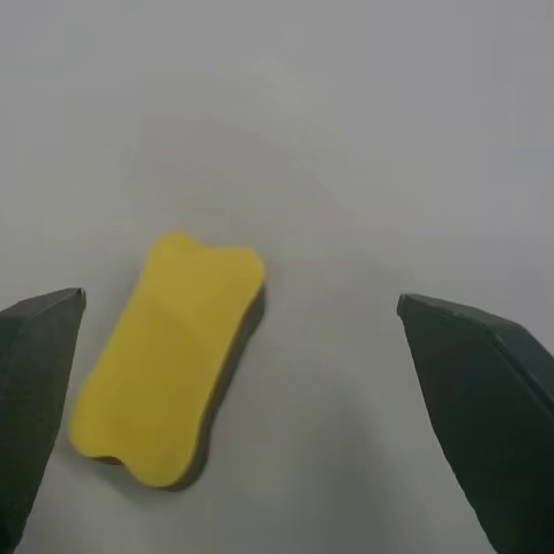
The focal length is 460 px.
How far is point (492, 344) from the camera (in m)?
0.07
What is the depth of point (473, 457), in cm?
7.2
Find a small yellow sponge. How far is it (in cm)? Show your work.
Pixel: (167, 382)
Opposite edges: (126, 467), (213, 246)
Span in the image = sqrt((213 - 126)**2 + (467 - 246)**2) = 238 px
Real span ~ 6.3 cm
Distance = focal length * real span / span in the image = 460 * 6.3 / 238 = 12.2 cm
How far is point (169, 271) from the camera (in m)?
0.13
